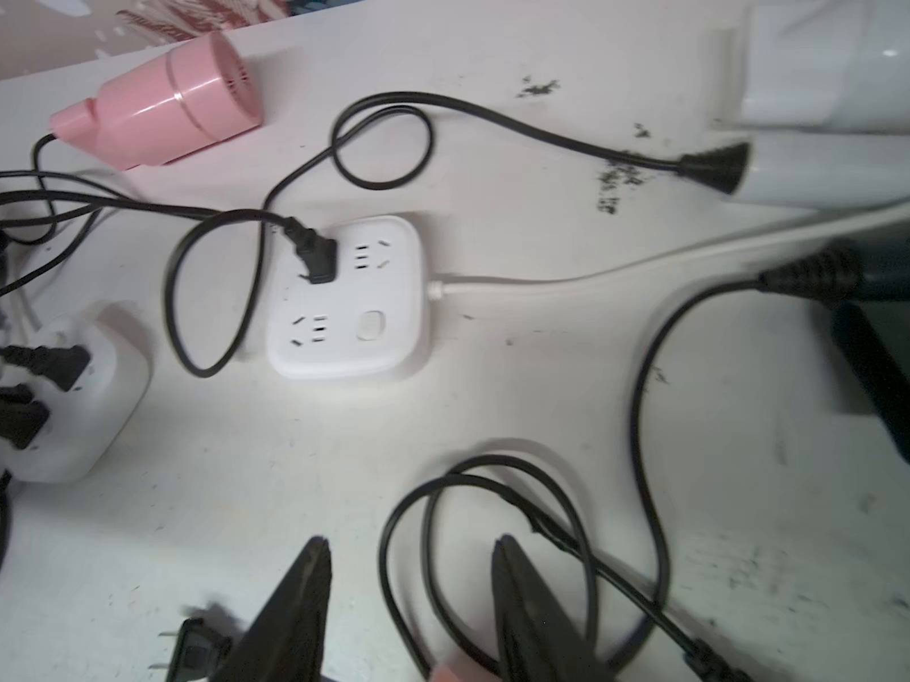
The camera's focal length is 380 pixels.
From the camera's view, if a tape measure were pulled out from the black plug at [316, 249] to reach the gripper, which way would it extend, right or left?
Right

Should someone who says the black plug appears left of the gripper in the wrist camera view be corrected?
No

